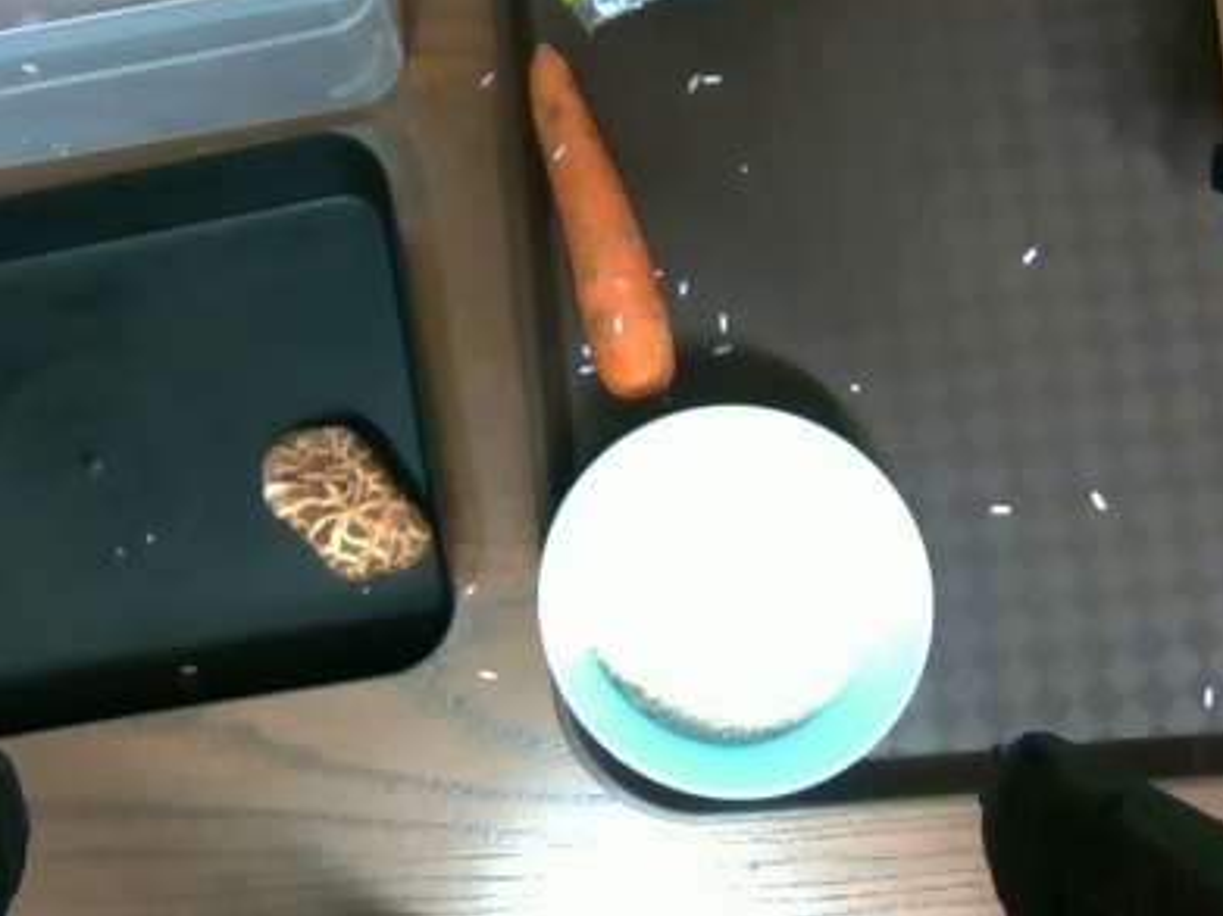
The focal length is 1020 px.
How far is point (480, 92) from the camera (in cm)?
38.5
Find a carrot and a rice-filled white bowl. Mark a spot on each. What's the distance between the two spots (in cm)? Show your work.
Carrot: pixel (627, 320), depth ≈ 34.3 cm
Rice-filled white bowl: pixel (736, 589), depth ≈ 34.6 cm
Gap in the image plane ≈ 9.8 cm
Depth gap = 34.6 − 34.3 = 0.3 cm
Distance = √(gap in the image plane² + depth gap²) = √(9.8² + 0.3²) = 9.8 cm
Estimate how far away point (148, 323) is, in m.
0.385
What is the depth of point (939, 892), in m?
0.343
